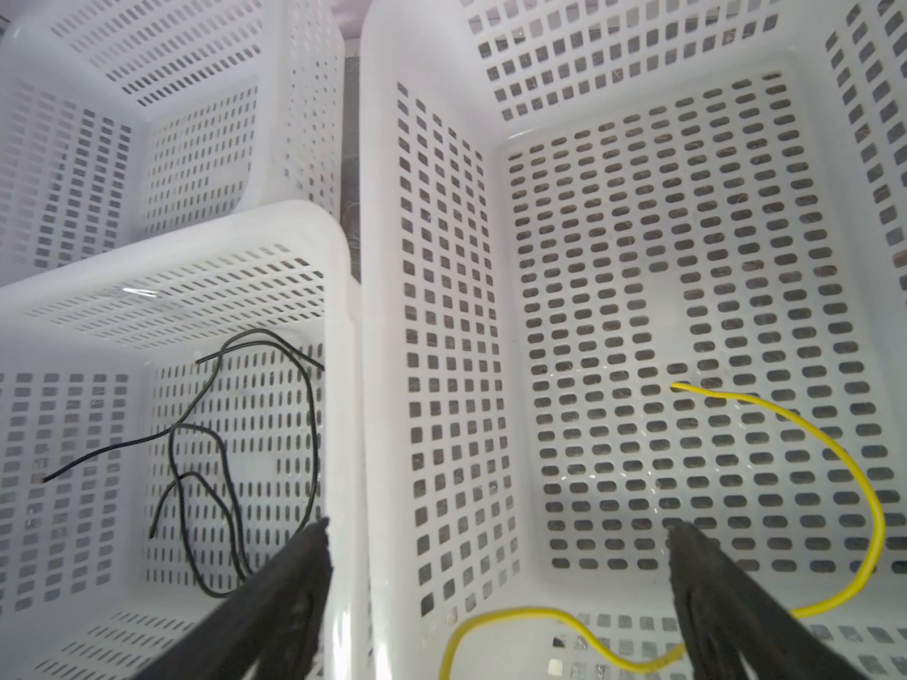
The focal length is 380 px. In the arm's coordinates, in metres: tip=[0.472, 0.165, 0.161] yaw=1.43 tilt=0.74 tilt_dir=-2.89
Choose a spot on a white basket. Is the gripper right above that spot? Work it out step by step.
White basket: pixel (710, 194)
Spot straight below the gripper: (573, 467)
Offset right in the image: about 0.085 m
Offset up in the image: about 0.146 m
Image right, in the arm's axes = (cos(yaw), sin(yaw)) = (cos(1.43), sin(1.43)) = (0.140, 0.990)
Image up, in the arm's axes = (-sin(yaw), cos(yaw)) = (-0.990, 0.140)
Move = offset right * image right + offset up * image up = 0.085 * (0.140, 0.990) + 0.146 * (-0.990, 0.140) = (-0.133, 0.105) m
Target = tip + move = (0.472, 0.165) + (-0.133, 0.105) = (0.339, 0.270) m
Distance to move = sqrt((-0.133)^2 + 0.105^2) = 0.169 m
Lined up (within 0.02 m)? 0.169 >= 0.02, so no
